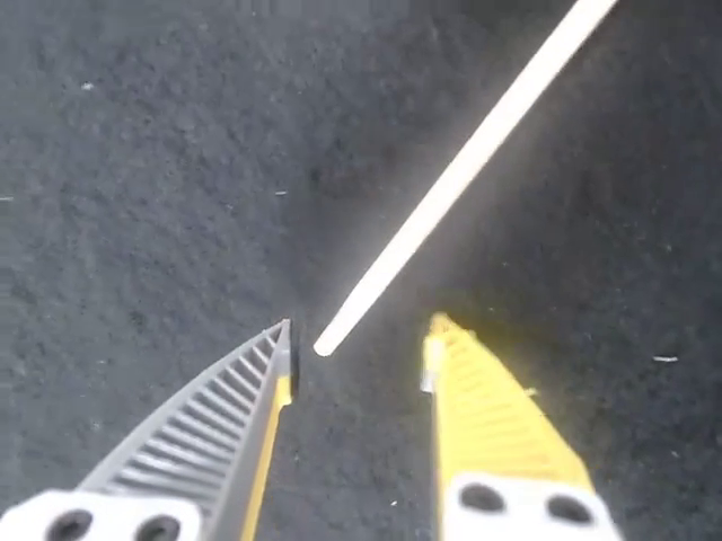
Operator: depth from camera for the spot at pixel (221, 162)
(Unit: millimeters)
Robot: Estimated at 140 mm.
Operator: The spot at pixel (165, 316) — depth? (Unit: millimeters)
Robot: About 153 mm from the camera.
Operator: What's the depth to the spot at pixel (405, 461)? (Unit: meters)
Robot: Approximately 0.138 m.
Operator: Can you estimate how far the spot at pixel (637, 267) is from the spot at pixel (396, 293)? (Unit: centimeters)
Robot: Around 5.5 cm, point to point.
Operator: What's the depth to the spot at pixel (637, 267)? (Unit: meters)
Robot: The camera is 0.114 m from the spot at pixel (637, 267).
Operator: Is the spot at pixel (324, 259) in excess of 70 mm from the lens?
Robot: yes
